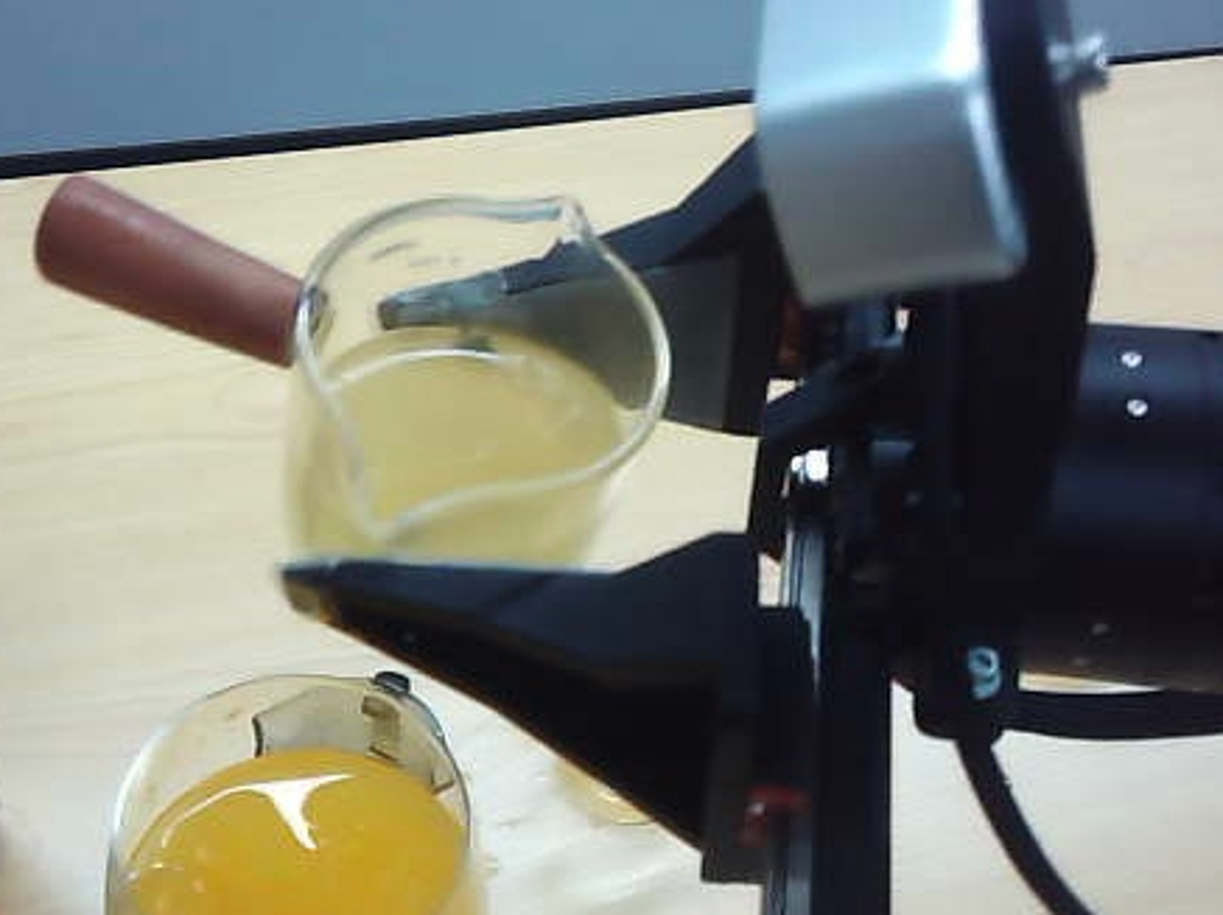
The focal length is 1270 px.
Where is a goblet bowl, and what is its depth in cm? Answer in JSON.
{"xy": [289, 891], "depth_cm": 23.9}
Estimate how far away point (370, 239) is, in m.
0.210
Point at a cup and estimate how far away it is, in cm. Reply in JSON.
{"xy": [465, 398], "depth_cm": 20.8}
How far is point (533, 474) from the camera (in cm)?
19.9
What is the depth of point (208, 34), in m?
1.840
